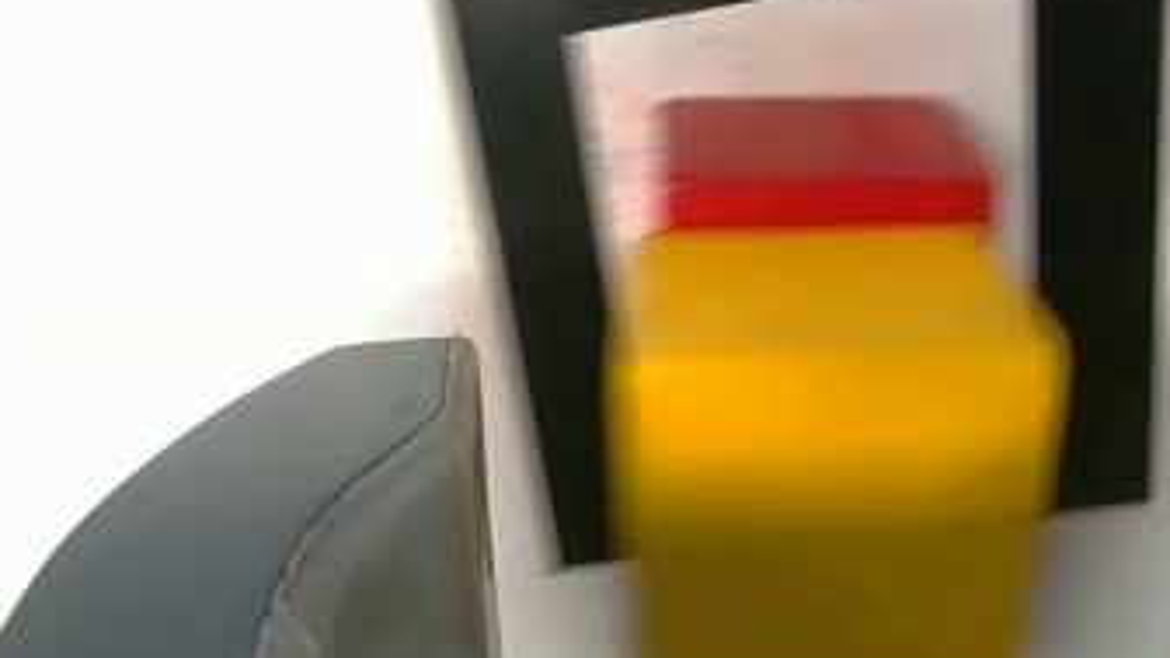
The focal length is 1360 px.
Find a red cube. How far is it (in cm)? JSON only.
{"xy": [827, 165], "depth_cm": 17.1}
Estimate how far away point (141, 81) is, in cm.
20.3
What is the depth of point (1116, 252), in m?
0.198
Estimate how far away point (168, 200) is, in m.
0.211
